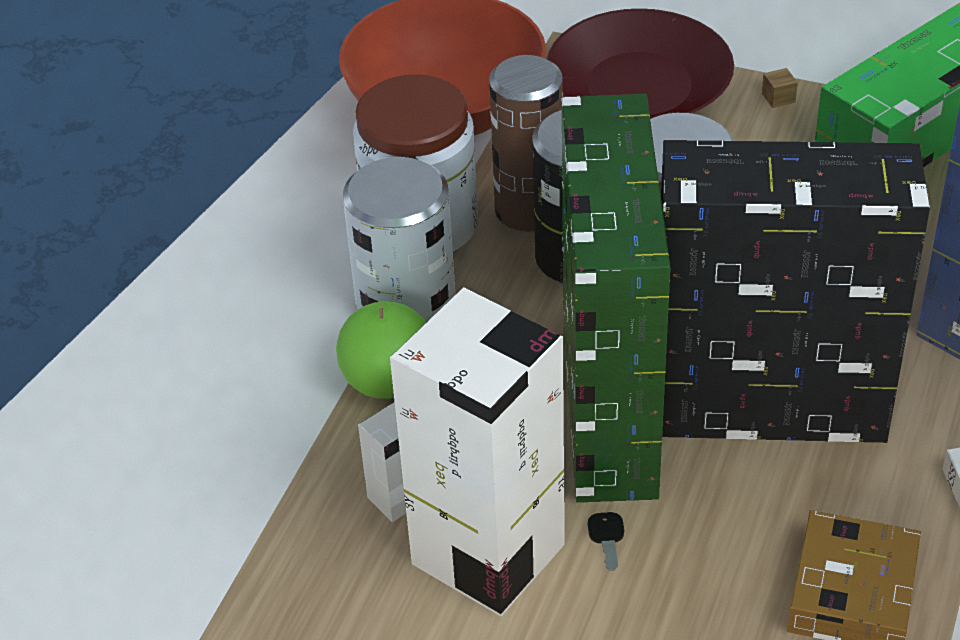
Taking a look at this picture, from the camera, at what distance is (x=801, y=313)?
1150 mm

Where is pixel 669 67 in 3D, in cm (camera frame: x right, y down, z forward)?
(15.9, -21.2, 152.7)

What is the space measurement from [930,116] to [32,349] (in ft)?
4.614

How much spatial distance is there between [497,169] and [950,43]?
37.7cm

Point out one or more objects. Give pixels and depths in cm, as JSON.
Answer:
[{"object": "can", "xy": [400, 235], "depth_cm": 125.2}]

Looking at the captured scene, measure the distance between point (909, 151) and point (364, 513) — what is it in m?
0.421

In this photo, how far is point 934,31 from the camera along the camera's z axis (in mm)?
1440

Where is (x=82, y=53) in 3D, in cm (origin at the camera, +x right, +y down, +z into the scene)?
(-62.9, -42.2, 288.3)

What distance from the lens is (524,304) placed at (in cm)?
133.9

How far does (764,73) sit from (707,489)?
0.429 meters

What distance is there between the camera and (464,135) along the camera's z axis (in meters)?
1.322

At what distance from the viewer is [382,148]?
4.278ft

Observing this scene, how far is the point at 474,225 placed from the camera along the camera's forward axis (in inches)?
54.48

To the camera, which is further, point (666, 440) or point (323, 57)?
point (323, 57)

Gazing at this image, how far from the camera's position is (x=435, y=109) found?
1319mm

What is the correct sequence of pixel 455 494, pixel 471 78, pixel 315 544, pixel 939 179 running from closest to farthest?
pixel 455 494, pixel 315 544, pixel 939 179, pixel 471 78

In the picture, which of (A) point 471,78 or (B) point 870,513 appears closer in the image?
(B) point 870,513

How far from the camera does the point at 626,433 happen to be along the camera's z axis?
1156mm
